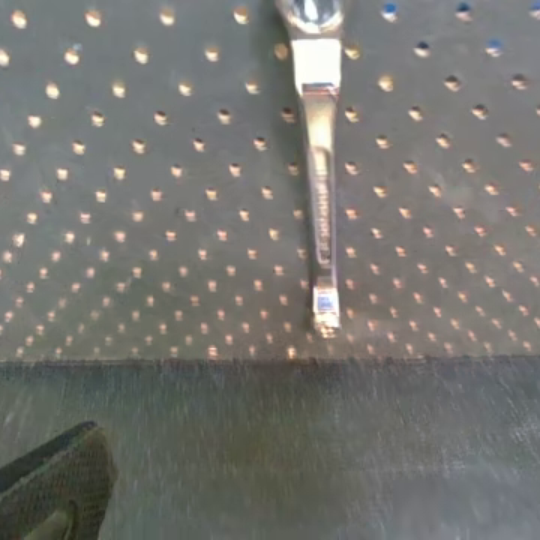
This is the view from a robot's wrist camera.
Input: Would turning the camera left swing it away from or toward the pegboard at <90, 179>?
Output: Toward
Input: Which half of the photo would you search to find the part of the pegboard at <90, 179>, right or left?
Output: Left
